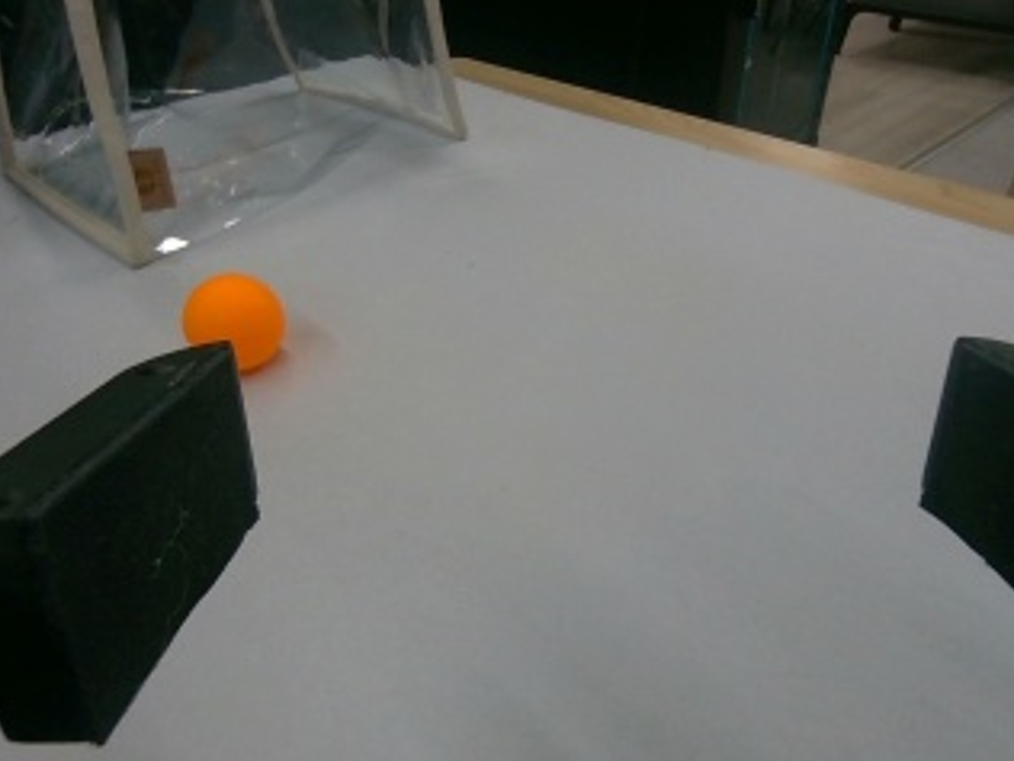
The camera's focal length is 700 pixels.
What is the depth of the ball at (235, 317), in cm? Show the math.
Actual size ≈ 4.2 cm
Edges: (190, 291), (284, 346)
Apparent size = √((284 − 190)² + (346 − 291)²) = 109 px
Distance = focal length × actual size / apparent size = 700 × 4.2 / 109 = 27.0 cm
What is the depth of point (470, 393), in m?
0.279
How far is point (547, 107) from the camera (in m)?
0.548
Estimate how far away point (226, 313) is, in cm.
27.6
